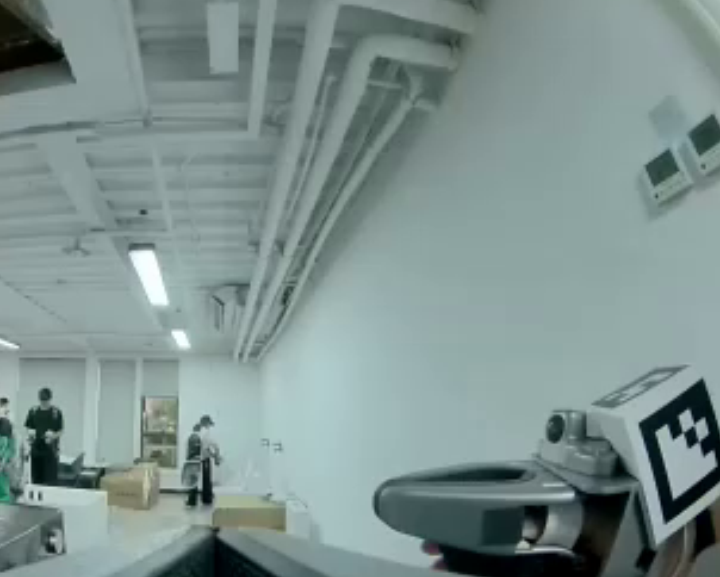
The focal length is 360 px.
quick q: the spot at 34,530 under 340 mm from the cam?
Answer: no
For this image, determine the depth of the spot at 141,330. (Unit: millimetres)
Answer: 4160 mm
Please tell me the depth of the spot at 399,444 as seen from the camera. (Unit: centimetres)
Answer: 163.8 cm
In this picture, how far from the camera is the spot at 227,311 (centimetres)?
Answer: 381.5 cm
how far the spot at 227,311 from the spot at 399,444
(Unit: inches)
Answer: 108.9 in
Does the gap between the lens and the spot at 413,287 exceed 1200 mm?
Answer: yes
